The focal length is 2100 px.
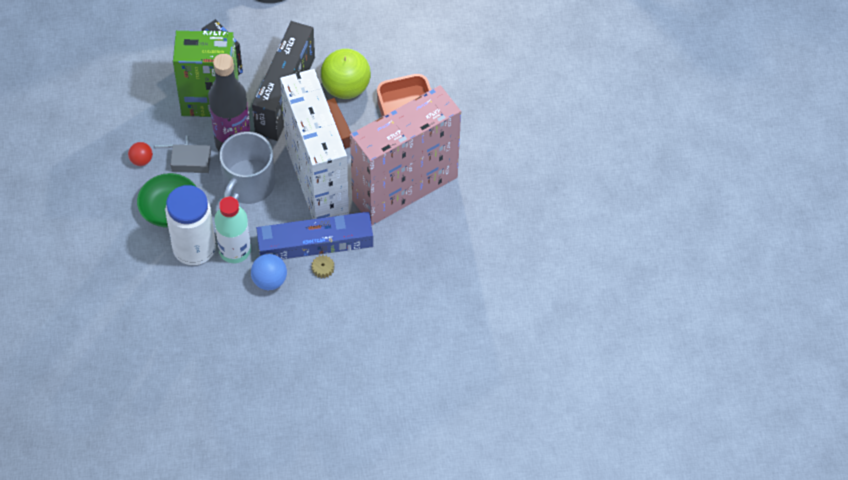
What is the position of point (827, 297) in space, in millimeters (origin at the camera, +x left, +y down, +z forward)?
(-639, 91, 3316)

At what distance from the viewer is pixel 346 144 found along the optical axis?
342.7 centimetres

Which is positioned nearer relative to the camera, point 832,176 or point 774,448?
point 774,448

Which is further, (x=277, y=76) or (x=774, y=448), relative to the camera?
(x=277, y=76)

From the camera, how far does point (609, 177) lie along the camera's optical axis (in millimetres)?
3420

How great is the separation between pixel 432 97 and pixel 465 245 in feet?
0.842

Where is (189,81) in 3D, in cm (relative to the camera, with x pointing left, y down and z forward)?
(37.8, -25.5, 337.4)

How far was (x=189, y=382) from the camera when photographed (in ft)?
10.587

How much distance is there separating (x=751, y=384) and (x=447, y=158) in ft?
1.953

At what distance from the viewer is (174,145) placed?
3411 mm

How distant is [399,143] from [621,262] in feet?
1.374

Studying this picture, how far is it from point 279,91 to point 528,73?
0.432 meters

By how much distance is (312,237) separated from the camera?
331.2 centimetres

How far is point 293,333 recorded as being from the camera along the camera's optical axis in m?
3.271

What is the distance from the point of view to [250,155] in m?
3.409

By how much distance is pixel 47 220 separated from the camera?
3.364m
